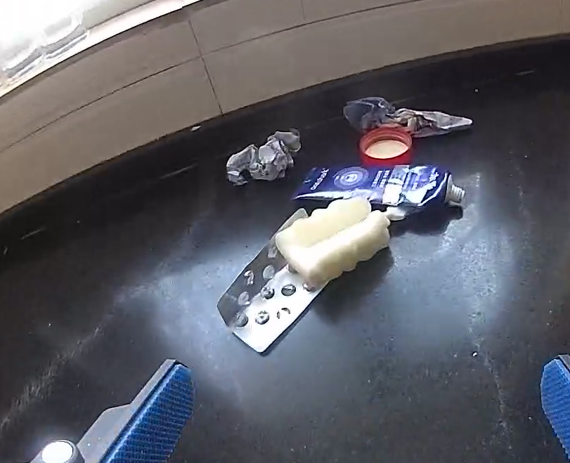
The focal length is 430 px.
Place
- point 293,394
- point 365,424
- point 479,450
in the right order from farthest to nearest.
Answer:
1. point 293,394
2. point 365,424
3. point 479,450

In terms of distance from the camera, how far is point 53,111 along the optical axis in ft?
1.277

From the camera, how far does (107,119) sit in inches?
16.15

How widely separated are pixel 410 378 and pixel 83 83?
38.6cm

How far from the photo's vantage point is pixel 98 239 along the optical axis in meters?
0.417

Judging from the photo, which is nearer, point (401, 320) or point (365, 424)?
point (365, 424)

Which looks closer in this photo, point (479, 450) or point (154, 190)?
point (479, 450)

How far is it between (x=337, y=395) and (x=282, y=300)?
8.2 cm

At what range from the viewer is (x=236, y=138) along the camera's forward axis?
43.7cm

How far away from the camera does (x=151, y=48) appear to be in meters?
0.371

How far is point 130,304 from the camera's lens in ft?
1.125

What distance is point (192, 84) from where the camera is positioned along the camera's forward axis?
0.403 meters

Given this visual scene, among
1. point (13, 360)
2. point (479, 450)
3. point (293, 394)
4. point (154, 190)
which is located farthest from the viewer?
point (154, 190)

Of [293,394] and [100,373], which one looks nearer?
[293,394]

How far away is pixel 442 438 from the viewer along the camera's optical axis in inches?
8.24

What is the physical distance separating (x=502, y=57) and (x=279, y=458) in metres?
0.441

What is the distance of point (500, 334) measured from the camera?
240 millimetres

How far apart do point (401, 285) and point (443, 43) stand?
276 mm

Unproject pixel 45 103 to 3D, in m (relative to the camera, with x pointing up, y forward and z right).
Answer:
(0.129, 0.382, -0.250)

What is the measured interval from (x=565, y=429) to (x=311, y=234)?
226 mm

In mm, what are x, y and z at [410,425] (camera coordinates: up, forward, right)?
(-110, 221, 68)

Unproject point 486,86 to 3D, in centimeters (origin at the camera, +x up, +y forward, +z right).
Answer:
(16.3, 41.9, 21.5)

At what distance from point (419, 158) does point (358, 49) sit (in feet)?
0.431
